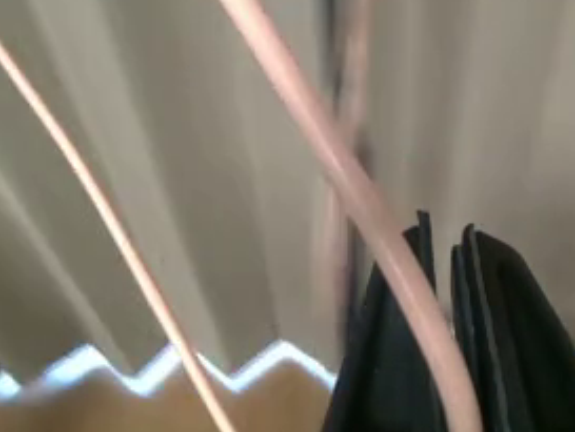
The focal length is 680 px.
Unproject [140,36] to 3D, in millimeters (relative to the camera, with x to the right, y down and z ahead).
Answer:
(-140, -174, 732)

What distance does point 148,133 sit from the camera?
839 millimetres

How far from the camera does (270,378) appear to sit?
119.5cm

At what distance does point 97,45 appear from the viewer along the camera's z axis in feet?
2.438

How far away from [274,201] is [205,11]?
278mm

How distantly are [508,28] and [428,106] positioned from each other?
4.91 inches

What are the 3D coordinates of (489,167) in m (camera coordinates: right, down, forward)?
(0.264, -0.063, 0.877)

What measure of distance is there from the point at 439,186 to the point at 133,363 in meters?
0.617

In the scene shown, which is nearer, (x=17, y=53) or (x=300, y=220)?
(x=17, y=53)

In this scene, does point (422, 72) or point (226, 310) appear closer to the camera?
point (422, 72)

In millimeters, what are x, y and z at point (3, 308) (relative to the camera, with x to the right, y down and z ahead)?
(-408, 139, 1076)

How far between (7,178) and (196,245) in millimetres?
248

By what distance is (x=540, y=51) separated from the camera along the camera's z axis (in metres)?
0.741

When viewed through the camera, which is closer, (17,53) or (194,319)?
(17,53)

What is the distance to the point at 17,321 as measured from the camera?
1.105 m

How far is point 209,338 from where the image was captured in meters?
1.174

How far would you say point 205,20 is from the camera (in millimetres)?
708

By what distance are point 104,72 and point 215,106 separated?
116 millimetres

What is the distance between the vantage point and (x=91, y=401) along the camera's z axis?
1188 millimetres

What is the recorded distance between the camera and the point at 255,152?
0.841 m

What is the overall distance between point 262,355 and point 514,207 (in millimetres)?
523
